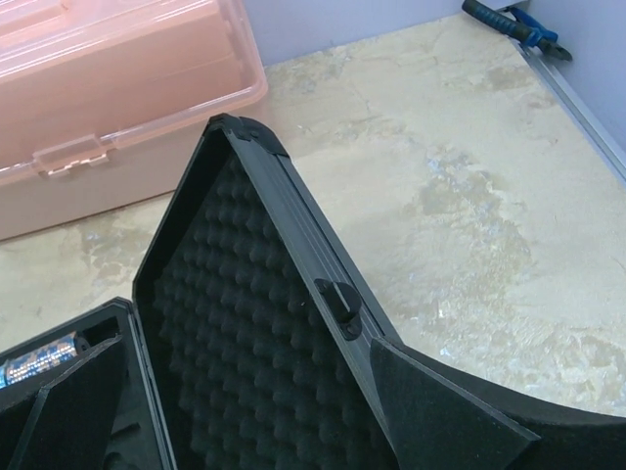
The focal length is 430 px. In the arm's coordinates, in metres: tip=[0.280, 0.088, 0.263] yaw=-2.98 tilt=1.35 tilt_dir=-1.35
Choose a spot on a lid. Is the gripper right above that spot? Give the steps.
Lid: at (4, 85)
Going straight down, the gripper lands at: (302, 414)
Error right in the picture ~ -0.238 m
Error up in the picture ~ 0.282 m
Picture right, in the arm's axes = (cos(yaw), sin(yaw)) = (cos(-2.98), sin(-2.98)) = (-0.987, -0.161)
Picture up, in the arm's axes = (-sin(yaw), cos(yaw)) = (0.161, -0.987)
Move = error right * picture right + error up * picture up = -0.238 * (-0.987, -0.161) + 0.282 * (0.161, -0.987) = (0.280, -0.240) m
Goal = tip + move = (0.280, 0.088) + (0.280, -0.240) = (0.560, -0.152) m
Distance to move = sqrt(0.280**2 + (-0.240)**2) = 0.369 m
Lined up (within 0.02 m)? 0.369 >= 0.02, so no
